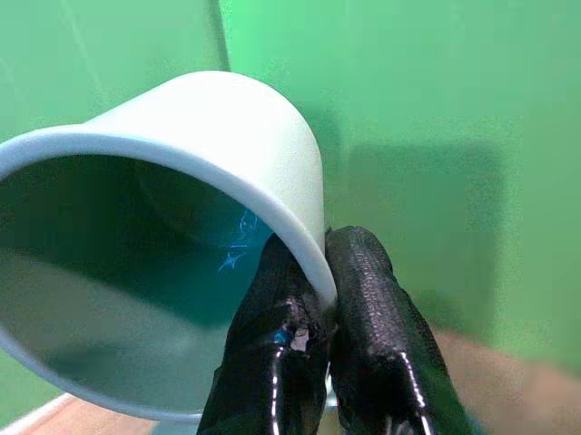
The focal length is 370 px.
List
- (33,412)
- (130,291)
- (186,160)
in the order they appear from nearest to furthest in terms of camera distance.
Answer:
1. (186,160)
2. (130,291)
3. (33,412)

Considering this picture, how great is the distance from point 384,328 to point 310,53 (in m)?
0.30

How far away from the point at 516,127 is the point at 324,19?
0.540 ft

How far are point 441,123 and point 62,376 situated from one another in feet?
0.84

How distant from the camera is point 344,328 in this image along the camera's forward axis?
2.47 inches

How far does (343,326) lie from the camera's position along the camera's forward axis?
0.06 meters

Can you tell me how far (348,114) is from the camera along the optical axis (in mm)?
308

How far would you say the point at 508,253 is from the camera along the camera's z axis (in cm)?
25.8

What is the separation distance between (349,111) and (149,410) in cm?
27.0

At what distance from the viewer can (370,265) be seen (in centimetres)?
6.9

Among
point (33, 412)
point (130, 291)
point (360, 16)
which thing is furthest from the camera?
point (33, 412)

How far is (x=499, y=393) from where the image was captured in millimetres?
291

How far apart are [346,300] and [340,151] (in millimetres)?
272

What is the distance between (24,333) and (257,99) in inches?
3.08

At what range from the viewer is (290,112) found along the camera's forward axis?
0.11 metres

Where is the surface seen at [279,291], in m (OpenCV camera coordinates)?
(-0.002, 0.013, 0.063)

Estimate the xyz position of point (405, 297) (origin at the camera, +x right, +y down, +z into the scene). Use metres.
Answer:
(0.020, 0.015, 0.065)

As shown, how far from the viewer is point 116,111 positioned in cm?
7.4

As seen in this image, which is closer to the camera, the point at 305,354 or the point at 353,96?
the point at 305,354

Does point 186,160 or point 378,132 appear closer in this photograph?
point 186,160

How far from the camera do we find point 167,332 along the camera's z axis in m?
0.11

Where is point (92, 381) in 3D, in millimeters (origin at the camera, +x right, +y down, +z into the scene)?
(-46, 39, 84)
